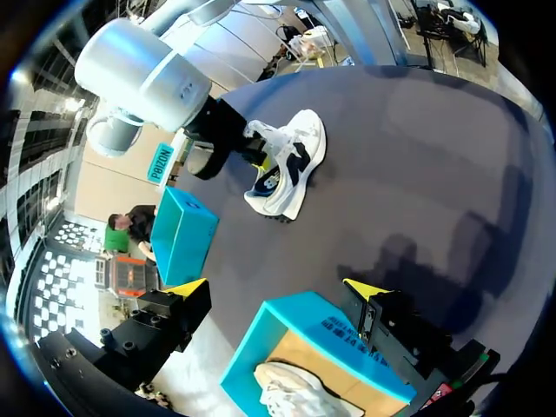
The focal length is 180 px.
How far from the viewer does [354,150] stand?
0.364 meters

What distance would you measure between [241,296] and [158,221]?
61.4 cm

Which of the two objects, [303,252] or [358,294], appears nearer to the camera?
[358,294]

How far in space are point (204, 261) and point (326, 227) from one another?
484 mm

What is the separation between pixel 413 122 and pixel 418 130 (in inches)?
0.94

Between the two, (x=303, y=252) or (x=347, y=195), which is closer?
(x=347, y=195)

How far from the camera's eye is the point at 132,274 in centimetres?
269.6

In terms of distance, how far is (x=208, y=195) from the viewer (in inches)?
28.66

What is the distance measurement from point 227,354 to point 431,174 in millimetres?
744

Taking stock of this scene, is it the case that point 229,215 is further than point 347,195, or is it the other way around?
point 229,215

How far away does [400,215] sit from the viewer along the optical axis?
11.05 inches

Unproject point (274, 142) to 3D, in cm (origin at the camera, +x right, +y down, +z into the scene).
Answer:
(-0.4, -13.7, 33.7)

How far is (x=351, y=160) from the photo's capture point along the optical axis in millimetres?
365

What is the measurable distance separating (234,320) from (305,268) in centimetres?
29.2

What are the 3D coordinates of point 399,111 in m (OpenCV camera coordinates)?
(0.281, -0.232, 0.302)

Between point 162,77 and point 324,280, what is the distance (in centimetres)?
41.8

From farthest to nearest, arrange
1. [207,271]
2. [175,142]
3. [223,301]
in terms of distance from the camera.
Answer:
[175,142], [207,271], [223,301]

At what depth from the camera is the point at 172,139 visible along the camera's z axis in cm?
203.5

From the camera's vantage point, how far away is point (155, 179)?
5.331ft

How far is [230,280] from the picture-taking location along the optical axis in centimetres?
52.5

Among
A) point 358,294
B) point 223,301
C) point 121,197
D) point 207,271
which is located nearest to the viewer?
point 358,294

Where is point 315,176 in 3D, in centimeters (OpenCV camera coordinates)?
(9.2, -8.5, 41.7)

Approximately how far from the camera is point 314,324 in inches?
9.12
